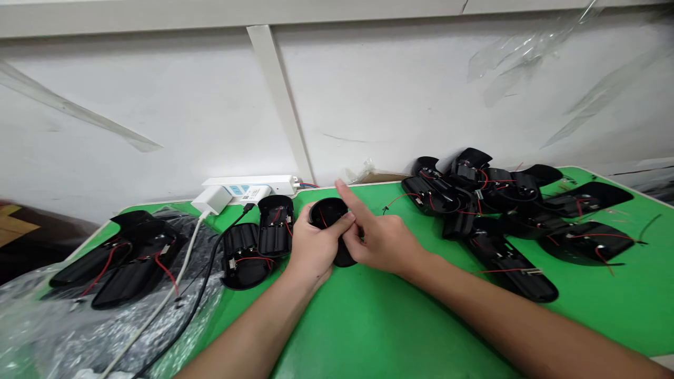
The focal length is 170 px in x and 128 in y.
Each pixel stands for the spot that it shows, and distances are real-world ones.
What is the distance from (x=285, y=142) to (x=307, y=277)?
0.902 feet

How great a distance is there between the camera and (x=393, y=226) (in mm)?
188

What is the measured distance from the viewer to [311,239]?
0.669ft

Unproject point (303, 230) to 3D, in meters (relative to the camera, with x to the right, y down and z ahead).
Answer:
(-0.049, 0.072, 0.219)

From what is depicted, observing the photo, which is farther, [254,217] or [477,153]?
[477,153]

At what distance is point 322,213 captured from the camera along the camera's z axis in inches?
9.94

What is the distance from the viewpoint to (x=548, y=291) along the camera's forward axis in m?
0.211

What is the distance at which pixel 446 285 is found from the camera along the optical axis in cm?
18.0

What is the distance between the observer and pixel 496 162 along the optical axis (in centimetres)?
45.0

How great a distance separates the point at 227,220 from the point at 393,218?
1.099ft

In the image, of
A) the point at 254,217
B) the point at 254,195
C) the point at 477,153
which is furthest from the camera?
the point at 477,153

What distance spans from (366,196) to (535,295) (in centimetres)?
29.2

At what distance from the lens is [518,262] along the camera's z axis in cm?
23.7

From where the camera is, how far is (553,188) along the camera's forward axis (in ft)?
1.267

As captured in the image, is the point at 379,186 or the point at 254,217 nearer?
the point at 254,217

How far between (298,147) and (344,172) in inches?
5.37

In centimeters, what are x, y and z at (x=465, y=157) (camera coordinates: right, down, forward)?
(29.2, -9.9, 38.8)

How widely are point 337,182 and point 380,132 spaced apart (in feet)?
0.675

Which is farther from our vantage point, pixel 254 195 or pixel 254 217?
pixel 254 217

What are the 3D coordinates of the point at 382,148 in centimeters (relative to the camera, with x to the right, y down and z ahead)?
(9.0, -11.7, 35.8)

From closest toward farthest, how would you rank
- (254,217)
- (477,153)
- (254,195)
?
(254,195) → (254,217) → (477,153)

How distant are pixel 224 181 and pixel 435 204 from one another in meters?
0.448

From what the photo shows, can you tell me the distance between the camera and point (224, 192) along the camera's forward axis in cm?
34.8
